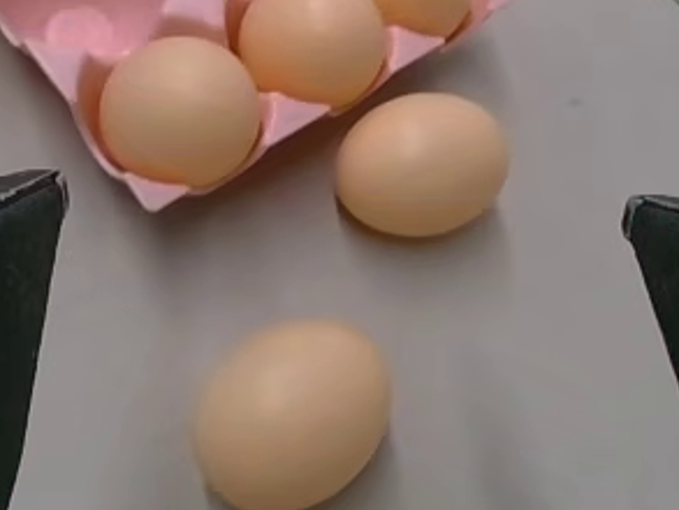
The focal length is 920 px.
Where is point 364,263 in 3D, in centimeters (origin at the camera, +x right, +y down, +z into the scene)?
(0.6, 0.2, 23.9)

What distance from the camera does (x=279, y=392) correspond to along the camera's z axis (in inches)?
7.27

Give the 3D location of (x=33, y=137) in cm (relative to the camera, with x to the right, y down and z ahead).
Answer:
(-8.3, -3.2, 24.1)

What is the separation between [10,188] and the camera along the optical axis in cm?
8.4

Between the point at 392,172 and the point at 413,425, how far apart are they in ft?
0.200

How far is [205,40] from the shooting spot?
0.737ft

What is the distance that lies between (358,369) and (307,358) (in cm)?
1.1

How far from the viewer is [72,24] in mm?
240

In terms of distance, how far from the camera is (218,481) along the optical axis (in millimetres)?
186

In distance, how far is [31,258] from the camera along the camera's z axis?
8.8 cm

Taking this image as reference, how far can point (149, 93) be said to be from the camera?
0.696 feet

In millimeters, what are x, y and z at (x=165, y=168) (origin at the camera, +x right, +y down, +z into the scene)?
(-40, -20, 210)

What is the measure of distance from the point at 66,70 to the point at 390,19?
91mm

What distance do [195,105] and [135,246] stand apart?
0.137ft

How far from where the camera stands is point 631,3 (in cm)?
31.4

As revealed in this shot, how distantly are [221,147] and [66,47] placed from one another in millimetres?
49

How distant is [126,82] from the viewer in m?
0.216
